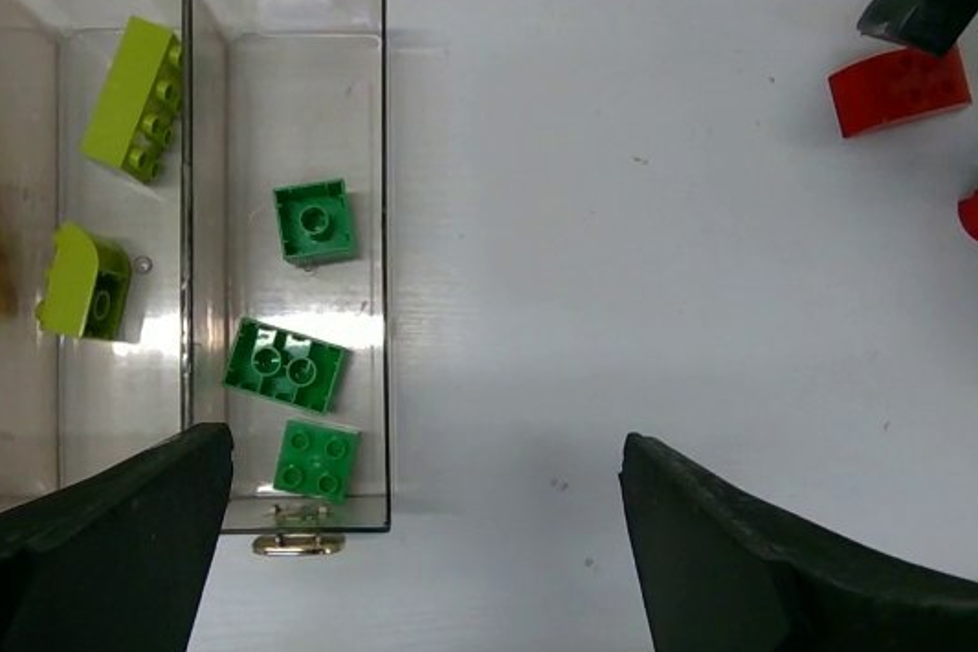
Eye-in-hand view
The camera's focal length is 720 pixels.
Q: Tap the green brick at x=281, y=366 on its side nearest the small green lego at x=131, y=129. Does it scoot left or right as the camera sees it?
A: Right.
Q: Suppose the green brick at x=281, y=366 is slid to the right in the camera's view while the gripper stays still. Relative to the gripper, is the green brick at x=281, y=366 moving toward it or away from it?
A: Toward it.
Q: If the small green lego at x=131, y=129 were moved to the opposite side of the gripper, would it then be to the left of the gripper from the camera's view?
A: No.
